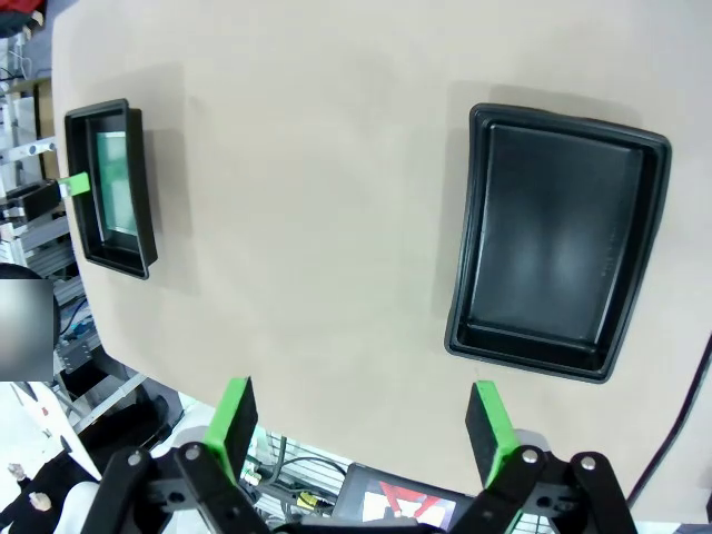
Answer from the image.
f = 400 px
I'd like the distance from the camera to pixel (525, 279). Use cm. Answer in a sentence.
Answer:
It's roughly 29.2 centimeters from the lens.
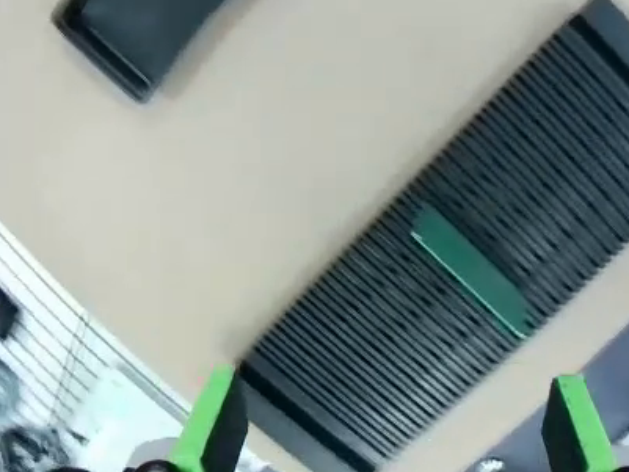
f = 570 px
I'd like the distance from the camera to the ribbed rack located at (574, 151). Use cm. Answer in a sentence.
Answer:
It's roughly 42.9 centimeters from the lens.
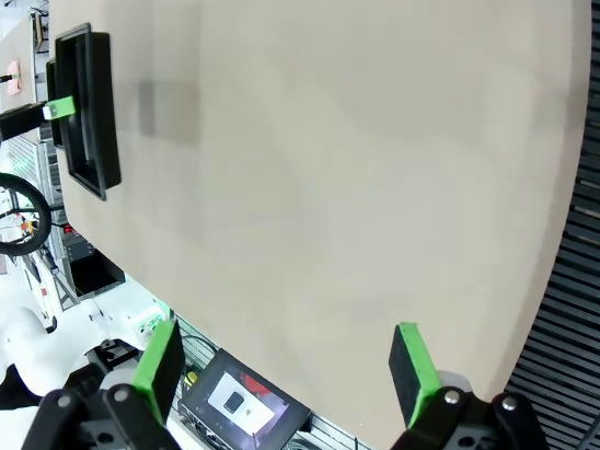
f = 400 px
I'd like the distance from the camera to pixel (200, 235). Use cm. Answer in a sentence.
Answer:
It's roughly 46.2 centimeters from the lens.
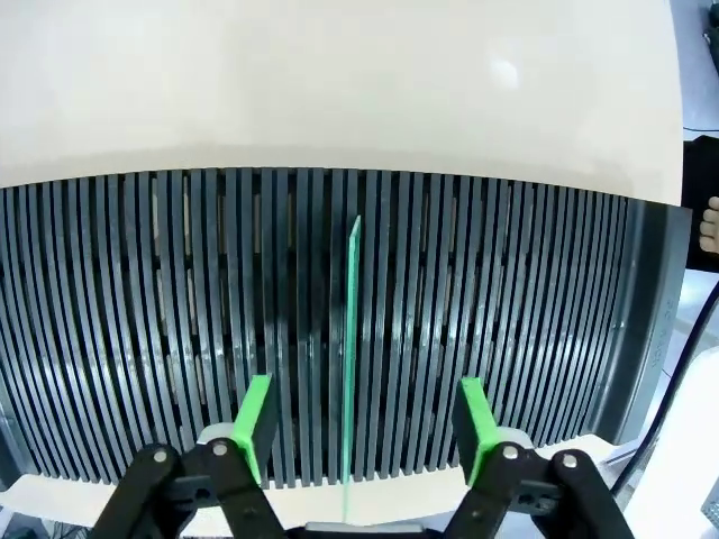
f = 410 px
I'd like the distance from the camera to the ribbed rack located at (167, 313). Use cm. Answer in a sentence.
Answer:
It's roughly 17.7 centimeters from the lens.
